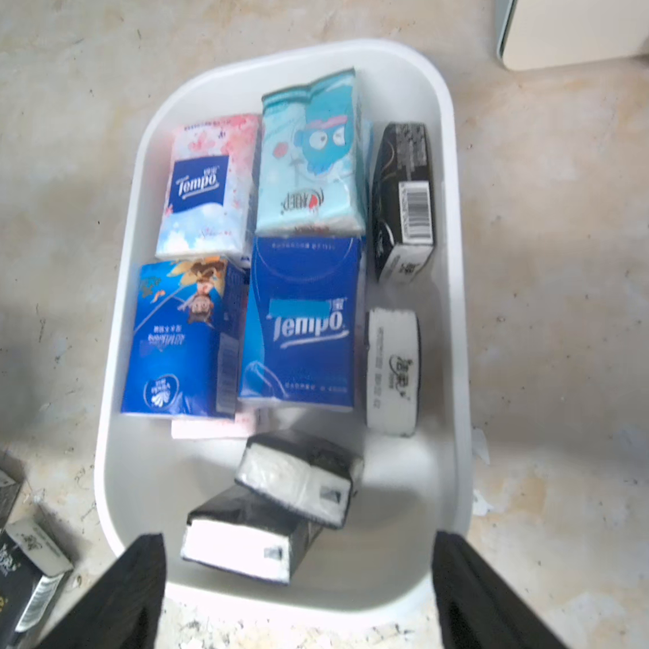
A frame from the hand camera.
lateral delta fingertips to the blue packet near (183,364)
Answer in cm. 4.6 cm to the left
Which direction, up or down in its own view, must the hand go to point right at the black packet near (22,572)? down
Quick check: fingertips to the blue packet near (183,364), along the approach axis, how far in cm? 9.1 cm
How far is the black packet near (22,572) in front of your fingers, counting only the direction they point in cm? 7.9 cm
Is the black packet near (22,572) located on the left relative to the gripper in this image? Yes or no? yes
